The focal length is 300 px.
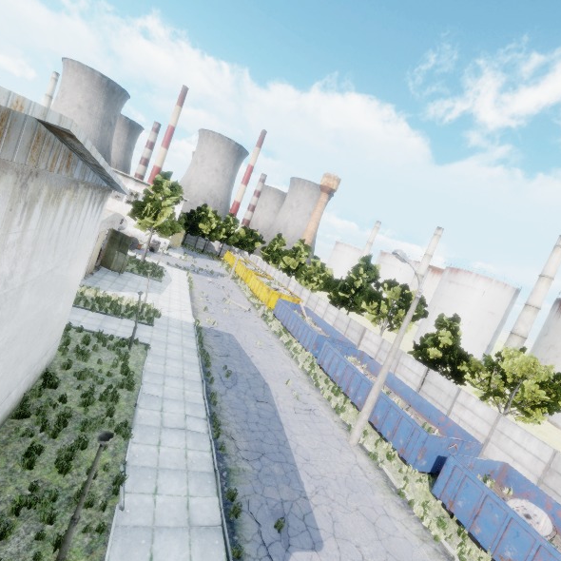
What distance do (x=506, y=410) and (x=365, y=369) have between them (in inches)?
397

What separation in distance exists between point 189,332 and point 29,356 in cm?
1319

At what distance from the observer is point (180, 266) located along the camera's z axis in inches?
1733

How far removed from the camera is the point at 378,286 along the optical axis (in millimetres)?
40138

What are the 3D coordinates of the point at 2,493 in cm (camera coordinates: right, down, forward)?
(-701, 538, 764)

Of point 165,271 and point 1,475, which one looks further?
point 165,271

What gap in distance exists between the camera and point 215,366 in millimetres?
18901

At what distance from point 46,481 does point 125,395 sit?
15.5 ft

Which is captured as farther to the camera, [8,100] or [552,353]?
[552,353]

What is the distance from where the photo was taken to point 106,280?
2624cm

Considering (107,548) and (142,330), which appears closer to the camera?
(107,548)

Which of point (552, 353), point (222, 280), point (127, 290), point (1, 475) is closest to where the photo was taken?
point (1, 475)

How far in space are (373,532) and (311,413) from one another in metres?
7.01

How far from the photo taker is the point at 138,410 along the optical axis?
1247 centimetres

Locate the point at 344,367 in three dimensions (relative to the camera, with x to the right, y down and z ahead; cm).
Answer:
(483, 660, 2331)

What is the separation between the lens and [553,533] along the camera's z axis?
1368 centimetres

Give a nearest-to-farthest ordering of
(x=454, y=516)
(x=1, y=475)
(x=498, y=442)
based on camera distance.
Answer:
1. (x=1, y=475)
2. (x=454, y=516)
3. (x=498, y=442)

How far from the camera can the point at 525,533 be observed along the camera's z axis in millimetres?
11560

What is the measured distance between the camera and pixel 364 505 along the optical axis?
12496 mm

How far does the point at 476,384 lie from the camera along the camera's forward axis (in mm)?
22332

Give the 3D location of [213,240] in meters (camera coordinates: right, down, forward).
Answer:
(-15.98, -9.55, 71.56)

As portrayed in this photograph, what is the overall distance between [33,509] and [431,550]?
13.2 meters

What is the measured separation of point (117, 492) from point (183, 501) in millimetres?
1980
